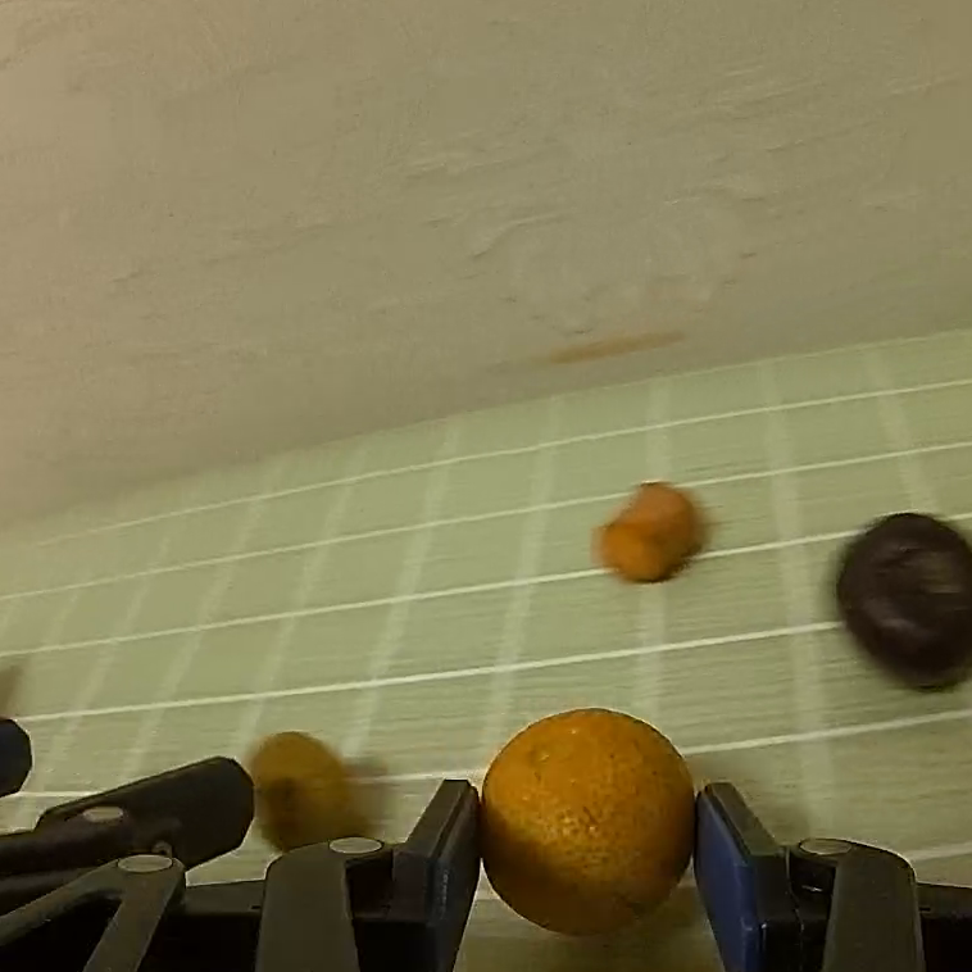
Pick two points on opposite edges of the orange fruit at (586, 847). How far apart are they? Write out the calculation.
Physical span ~ 3.3 cm
Edges: (586, 709), (586, 934)
Apparent span = 934 - 709 = 225 px
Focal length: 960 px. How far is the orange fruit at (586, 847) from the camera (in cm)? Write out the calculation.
Distance = focal length * physical span / apparent span = 960 * 3.3 / 225 = 14.1 cm
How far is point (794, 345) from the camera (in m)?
0.360
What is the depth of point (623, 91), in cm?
30.7
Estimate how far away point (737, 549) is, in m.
0.260
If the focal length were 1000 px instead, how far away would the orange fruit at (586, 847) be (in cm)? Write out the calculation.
Distance = focal length * physical span / apparent span = 1000 * 3.3 / 225 = 14.7 cm
